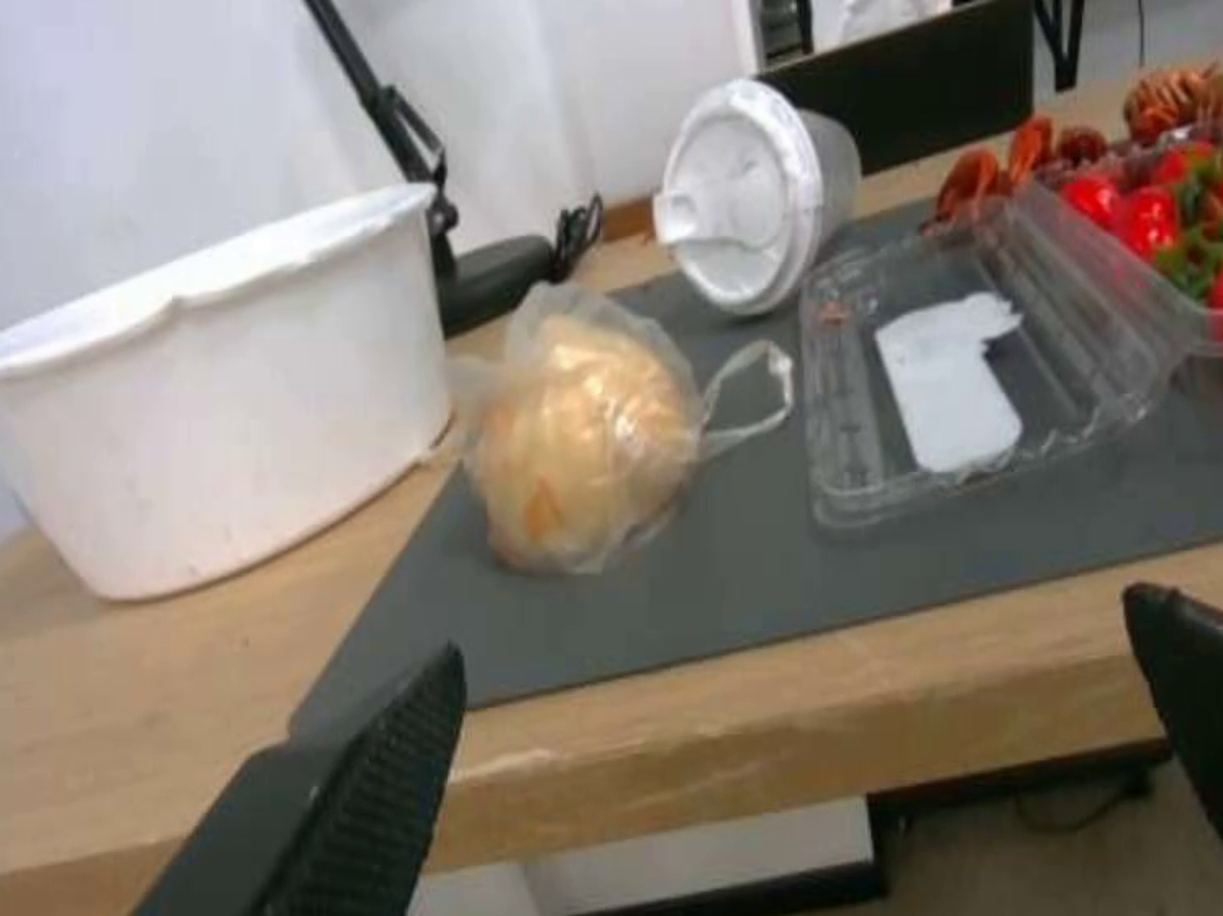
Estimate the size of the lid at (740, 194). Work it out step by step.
Real size ~ 8.6 cm
Edge pixels: (666, 170), (820, 221)
Size in the image = sqrt((820 - 666)**2 + (221 - 170)**2) = 162 px
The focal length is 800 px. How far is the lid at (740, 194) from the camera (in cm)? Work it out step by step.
Distance from the camera = focal length * real size / size in the image = 800 * 8.6 / 162 = 42.5 cm
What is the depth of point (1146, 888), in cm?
106.9
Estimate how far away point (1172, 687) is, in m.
0.11
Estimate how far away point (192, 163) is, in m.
0.81
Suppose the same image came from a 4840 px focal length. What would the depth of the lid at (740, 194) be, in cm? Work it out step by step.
Distance from the camera = focal length * real size / size in the image = 4840 * 8.6 / 162 = 256.9 cm
